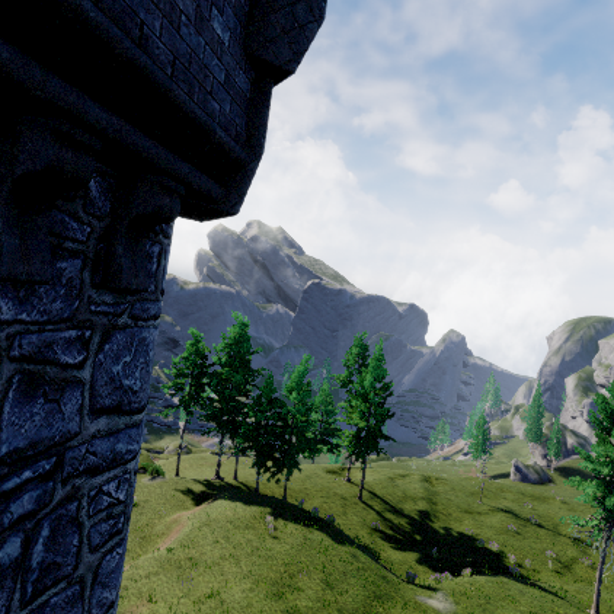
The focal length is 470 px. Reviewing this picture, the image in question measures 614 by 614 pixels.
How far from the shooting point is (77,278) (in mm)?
3061

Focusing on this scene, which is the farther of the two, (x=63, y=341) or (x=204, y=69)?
(x=204, y=69)

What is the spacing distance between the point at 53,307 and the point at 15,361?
1.27ft

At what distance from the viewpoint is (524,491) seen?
47832mm

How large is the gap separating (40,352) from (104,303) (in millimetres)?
627

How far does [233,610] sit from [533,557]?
24.6 metres

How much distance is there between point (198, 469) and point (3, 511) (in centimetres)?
4485

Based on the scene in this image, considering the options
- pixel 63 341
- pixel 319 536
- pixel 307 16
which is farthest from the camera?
pixel 319 536

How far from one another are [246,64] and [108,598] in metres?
4.74

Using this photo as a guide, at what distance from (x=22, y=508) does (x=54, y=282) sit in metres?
1.40

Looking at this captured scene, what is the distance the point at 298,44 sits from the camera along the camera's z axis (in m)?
4.14

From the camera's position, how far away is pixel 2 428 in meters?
2.66

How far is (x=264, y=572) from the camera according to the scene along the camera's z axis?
77.4 ft

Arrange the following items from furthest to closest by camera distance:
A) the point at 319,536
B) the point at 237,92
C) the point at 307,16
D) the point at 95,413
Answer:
1. the point at 319,536
2. the point at 307,16
3. the point at 237,92
4. the point at 95,413

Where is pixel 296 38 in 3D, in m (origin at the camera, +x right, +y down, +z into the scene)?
(-0.10, -2.46, 4.12)

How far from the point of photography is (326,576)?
23.8 m

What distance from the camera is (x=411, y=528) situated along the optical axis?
37.0 m

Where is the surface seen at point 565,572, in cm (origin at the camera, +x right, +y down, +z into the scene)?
(1779, 1820, 3348)

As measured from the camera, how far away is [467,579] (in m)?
27.7

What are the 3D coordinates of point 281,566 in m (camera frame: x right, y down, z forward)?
(-1.32, 13.06, 24.35)

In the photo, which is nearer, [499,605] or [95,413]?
[95,413]

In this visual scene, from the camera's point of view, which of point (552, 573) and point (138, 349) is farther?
point (552, 573)

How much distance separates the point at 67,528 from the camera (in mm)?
3377
